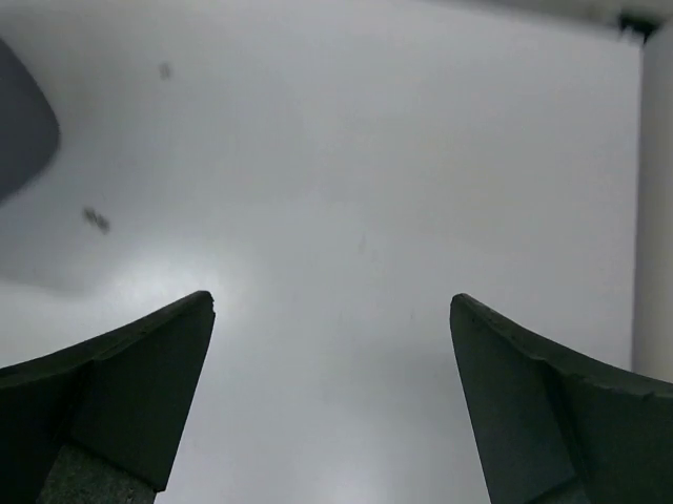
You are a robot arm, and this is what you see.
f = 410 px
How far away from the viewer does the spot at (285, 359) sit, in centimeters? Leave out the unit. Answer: 39.2
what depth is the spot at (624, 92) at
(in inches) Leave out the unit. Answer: 18.4
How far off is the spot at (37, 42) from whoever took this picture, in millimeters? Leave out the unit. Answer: 417
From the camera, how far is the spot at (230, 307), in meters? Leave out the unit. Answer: 0.395
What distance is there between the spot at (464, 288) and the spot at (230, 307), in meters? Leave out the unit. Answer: 0.232
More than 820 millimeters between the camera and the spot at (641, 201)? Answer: No.
